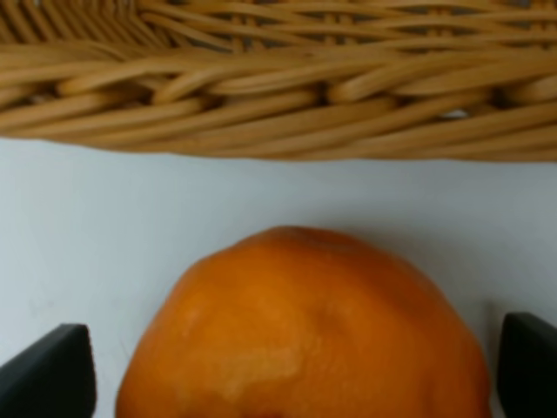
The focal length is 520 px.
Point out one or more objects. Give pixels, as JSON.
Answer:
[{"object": "tangerine", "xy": [304, 313]}, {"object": "tan basket", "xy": [261, 79]}]

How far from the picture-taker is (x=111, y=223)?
165mm

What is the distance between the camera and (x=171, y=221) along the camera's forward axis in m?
0.161

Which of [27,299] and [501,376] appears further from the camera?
[27,299]

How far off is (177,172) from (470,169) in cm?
8.7

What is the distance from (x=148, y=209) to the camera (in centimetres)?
16.3

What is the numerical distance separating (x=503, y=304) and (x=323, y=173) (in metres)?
0.062

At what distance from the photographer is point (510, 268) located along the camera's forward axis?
0.145 metres

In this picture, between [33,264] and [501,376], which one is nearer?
[501,376]

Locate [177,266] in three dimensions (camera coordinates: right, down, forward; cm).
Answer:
(-3.0, 1.7, 15.9)

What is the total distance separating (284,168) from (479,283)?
6.4cm

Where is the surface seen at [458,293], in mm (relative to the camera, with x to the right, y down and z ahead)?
(50, 22, 147)

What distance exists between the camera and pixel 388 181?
0.507 ft

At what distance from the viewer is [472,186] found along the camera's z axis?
0.151 meters

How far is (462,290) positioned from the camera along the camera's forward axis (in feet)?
0.482

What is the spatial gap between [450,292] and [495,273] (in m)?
0.013

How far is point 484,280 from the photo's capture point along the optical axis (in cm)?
14.6

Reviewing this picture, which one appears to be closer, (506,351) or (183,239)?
(506,351)
